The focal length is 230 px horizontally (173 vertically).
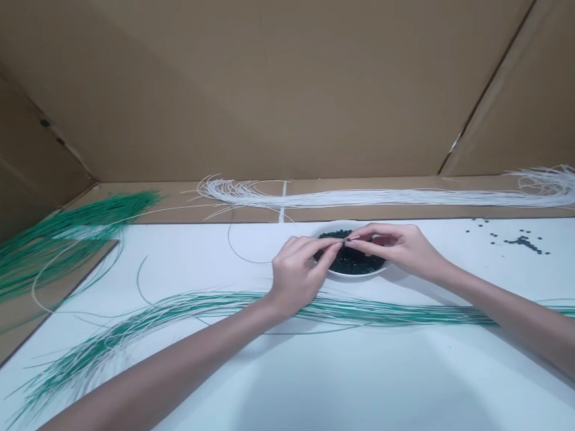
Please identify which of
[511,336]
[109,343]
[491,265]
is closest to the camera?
[511,336]

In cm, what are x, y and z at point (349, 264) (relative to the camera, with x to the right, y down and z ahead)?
(8.3, 8.6, 31.2)

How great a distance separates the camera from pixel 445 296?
11.31 inches

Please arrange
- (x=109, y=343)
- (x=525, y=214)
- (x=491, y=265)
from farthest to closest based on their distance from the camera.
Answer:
(x=525, y=214), (x=491, y=265), (x=109, y=343)

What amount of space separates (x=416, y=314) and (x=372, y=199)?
0.26 metres

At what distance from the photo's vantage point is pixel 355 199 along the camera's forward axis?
0.45 meters

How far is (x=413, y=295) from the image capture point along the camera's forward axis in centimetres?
29.1

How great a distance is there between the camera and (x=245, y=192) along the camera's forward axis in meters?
0.49

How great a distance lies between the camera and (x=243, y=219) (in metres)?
0.43

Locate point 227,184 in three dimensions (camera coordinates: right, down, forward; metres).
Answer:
(-0.132, -0.092, 0.525)

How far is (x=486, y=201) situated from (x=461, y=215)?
7.3 centimetres

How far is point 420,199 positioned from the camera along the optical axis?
0.44 metres

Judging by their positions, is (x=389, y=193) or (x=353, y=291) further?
(x=389, y=193)

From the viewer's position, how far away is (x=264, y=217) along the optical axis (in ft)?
1.43

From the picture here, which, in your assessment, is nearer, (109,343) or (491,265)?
(109,343)

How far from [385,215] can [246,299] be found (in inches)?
11.66

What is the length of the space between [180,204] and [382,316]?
42.2cm

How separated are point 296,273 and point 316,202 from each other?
0.24 m

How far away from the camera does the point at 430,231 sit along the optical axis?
1.222ft

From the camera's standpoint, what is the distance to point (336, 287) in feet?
1.02

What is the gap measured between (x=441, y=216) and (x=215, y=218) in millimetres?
406

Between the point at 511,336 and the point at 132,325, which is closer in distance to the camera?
the point at 511,336

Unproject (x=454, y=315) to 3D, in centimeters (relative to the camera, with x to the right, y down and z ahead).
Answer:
(18.7, 14.8, 26.0)
